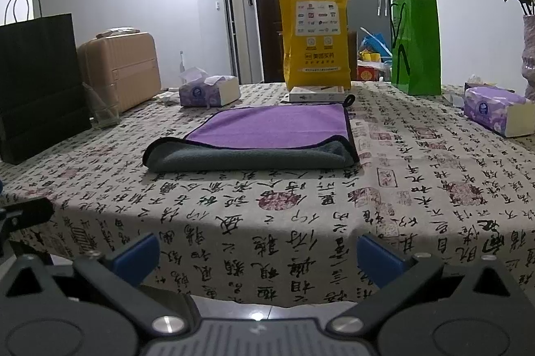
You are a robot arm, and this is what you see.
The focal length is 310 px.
**Question:** Swinging the camera right or left: which one points it more away from the green bag located at <416, 35>? Format: JSON
**Answer:** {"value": "left"}

**Question:** To slide the black paper bag located at <34, 96> away from the centre of the photo, which side of it should I push, right or left? Format: JSON
**Answer:** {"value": "right"}

